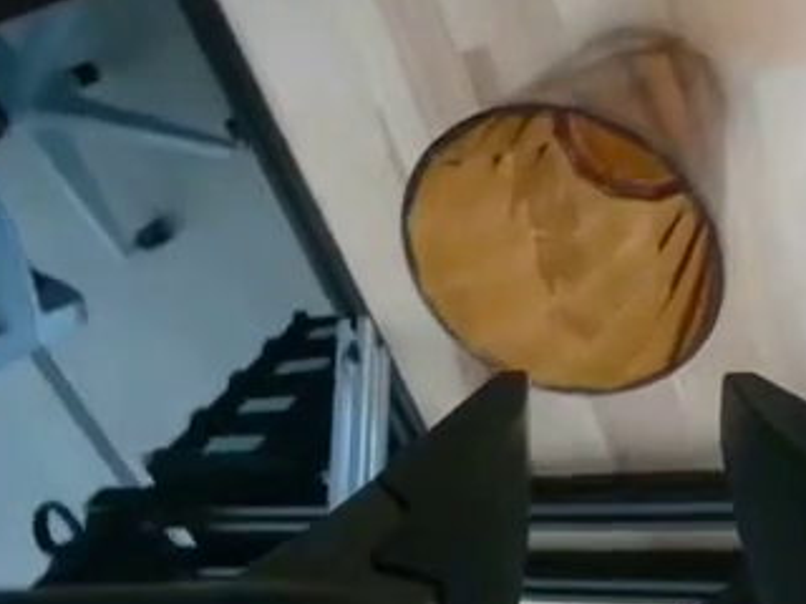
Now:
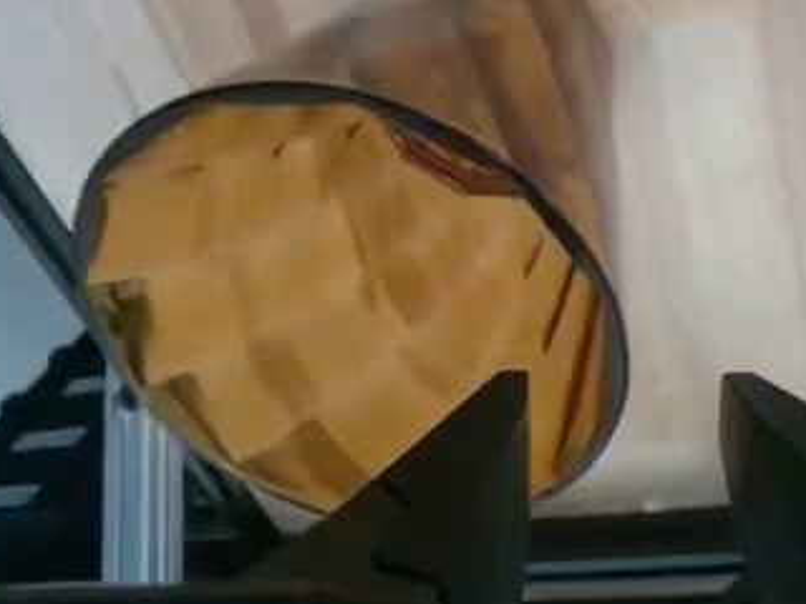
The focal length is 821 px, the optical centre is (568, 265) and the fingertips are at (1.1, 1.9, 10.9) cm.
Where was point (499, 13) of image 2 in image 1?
[653, 66]
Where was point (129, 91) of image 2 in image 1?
[386, 128]
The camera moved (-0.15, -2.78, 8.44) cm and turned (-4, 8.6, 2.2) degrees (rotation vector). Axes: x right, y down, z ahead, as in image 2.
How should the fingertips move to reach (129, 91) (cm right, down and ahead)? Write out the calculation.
Same point in image 1: (386, 128)
Lens distortion: small
Corrected for the turn = (386, 128) rotated by (4, -8.6, -2.2) degrees = (241, 70)
Parallax in x = 241 − 129 = 112 px
Pixels from centre = 241 − 568 = -327 px
Depth = (focal length × move right − pixels from centre × move ahead) ÷ parallax = (821 × (-0.15) − (-327) × 8.44) ÷ 112 = (-123.15 − (-2759.88)) ÷ 112 = 2636.73 ÷ 112 = 23.5 cm
Right of the camera = (x − centre x) × depth ÷ focal length = (129 − 568) × 23.5 ÷ 821 = -12.6 cm
Down from the camera = (y − centre y) × depth ÷ focal length = (91 − 265) × 23.5 ÷ 821 = -5.0 cm
From the fingertips = (right, down, depth) − fingertips = (-12.6, -5.0, 23.5) − (1.1, 1.9, 10.9) = (-13.7, -6.9, 12.6) cm
Would closing now pinch that exact spot? no
